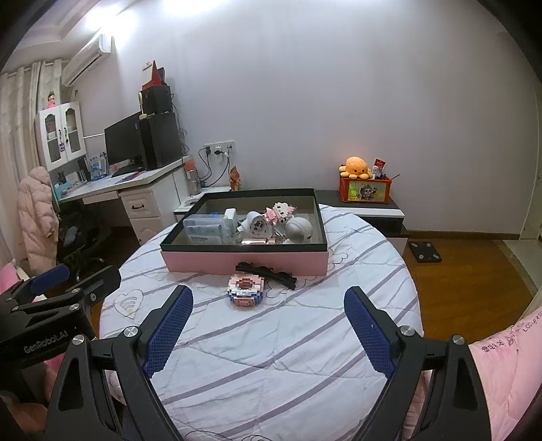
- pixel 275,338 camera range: 23.3 centimeters
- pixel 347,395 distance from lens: 15.5 centimeters
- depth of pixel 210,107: 127.2 centimeters
